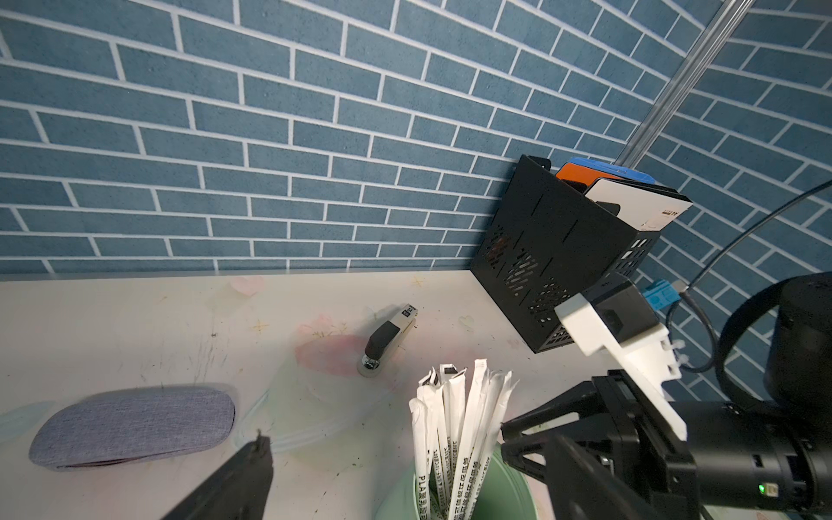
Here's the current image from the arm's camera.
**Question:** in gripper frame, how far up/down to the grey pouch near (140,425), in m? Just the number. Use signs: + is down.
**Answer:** 0.171

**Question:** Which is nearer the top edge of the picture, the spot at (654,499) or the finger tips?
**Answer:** The finger tips.

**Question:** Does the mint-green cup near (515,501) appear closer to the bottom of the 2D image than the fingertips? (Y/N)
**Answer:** Y.

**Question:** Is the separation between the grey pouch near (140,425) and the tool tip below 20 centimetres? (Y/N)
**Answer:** N.

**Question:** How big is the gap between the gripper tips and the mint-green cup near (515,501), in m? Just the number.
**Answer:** 0.199

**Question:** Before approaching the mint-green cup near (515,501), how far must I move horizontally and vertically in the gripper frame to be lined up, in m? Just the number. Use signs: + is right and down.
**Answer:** (0.087, 0.164)

